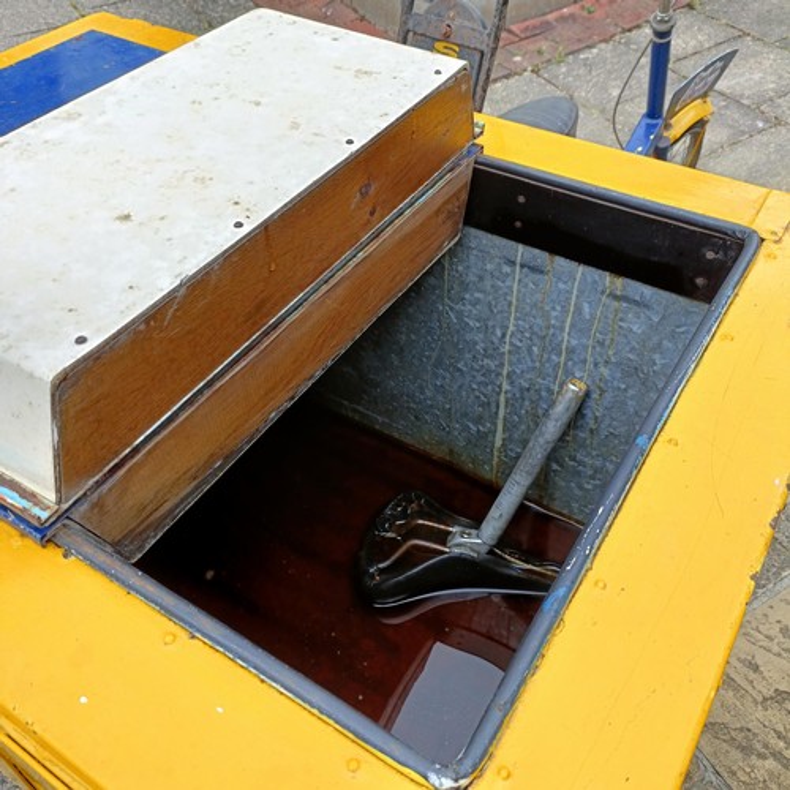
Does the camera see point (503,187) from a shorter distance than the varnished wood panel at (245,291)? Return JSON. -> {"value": false}
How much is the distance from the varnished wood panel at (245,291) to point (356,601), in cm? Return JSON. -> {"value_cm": 50.5}
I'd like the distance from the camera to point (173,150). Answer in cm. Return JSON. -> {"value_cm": 112.4}
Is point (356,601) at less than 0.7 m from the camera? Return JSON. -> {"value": false}
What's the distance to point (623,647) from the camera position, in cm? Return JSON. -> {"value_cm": 95.7}
